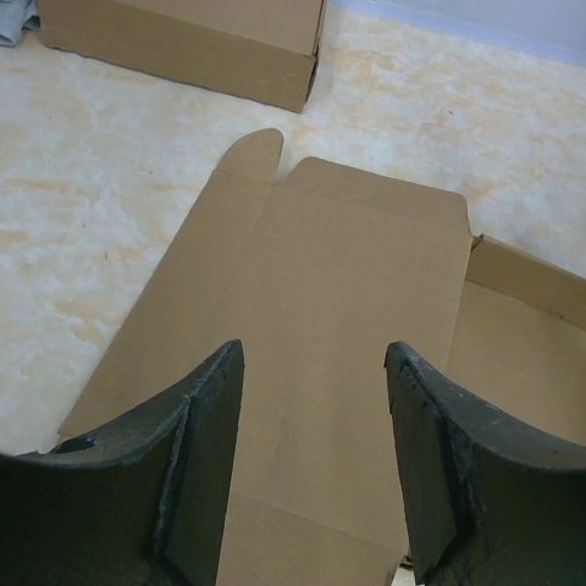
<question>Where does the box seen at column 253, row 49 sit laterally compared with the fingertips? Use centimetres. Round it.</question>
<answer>7 to the left</answer>
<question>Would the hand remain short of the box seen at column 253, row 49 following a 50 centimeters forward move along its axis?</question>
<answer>No</answer>
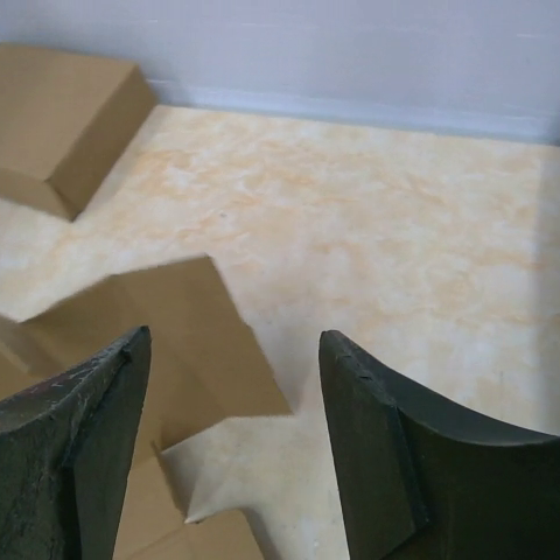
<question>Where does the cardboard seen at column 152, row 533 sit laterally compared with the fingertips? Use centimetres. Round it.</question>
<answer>7 to the left</answer>
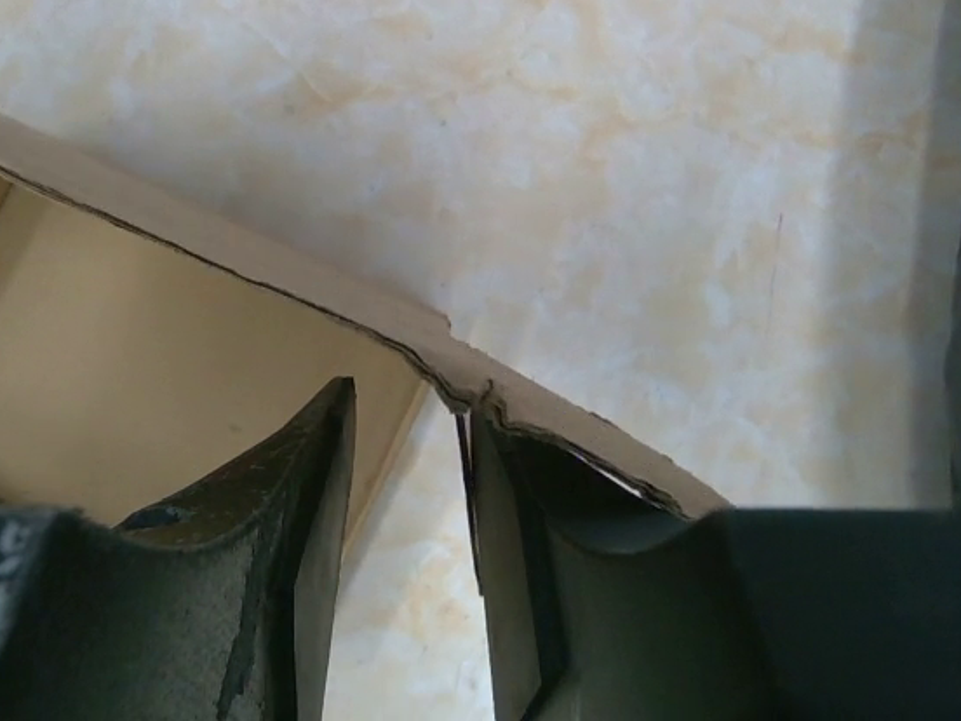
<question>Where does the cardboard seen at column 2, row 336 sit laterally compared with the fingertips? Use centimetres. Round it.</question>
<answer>23 to the left</answer>
